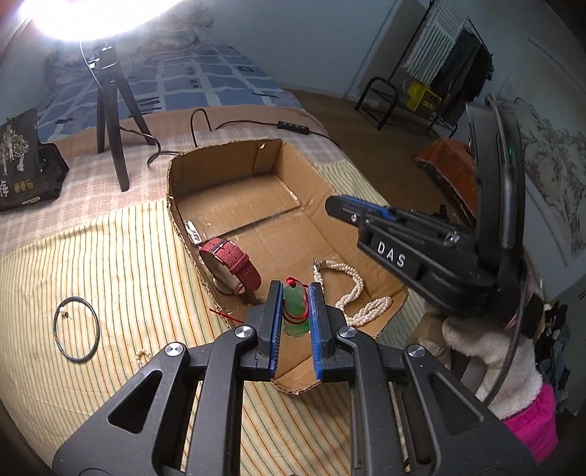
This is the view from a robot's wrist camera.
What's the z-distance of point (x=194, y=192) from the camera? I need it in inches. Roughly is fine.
11
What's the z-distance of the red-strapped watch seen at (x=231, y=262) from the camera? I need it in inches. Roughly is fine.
7
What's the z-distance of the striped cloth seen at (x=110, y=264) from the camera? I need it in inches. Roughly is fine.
7
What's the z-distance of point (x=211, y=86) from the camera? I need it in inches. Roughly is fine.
21
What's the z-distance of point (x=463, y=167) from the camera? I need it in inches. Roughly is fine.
44
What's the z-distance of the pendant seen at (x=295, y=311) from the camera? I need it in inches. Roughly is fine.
5
